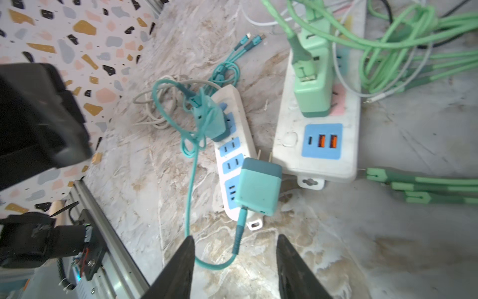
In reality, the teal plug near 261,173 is 3.9 cm wide.
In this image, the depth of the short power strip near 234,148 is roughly 22.1 cm.
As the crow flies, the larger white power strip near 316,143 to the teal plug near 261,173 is 6.0 cm.
